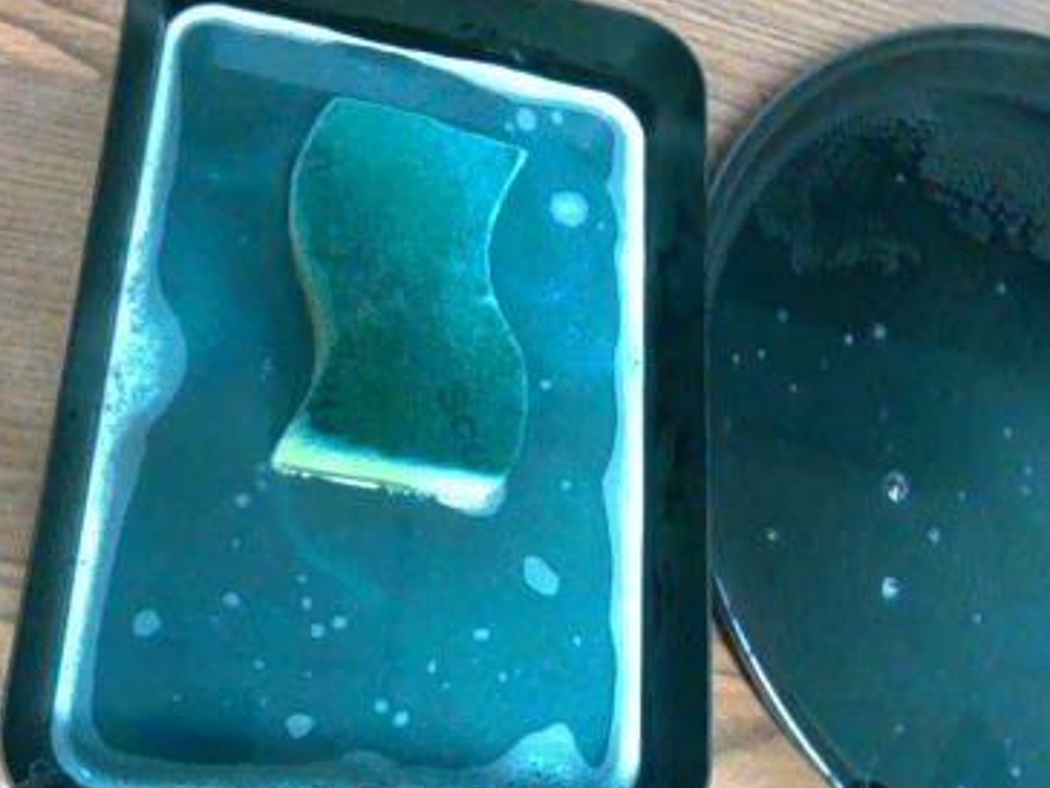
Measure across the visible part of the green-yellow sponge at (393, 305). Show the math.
Real size ≈ 6.1 cm
Edge pixels: (305, 300), (504, 313)
Size in the image = √((504 - 305)² + (313 - 300)²) = 199 px
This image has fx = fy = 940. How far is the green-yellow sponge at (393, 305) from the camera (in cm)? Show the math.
Distance = focal length · real size / size in the image = 940 · 6.1 / 199 = 28.8 cm
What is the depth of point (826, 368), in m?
0.347
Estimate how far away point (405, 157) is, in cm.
29.3
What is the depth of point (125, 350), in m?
0.278
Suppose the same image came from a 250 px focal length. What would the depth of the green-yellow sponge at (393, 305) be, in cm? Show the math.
Distance = focal length · real size / size in the image = 250 · 6.1 / 199 = 7.7 cm
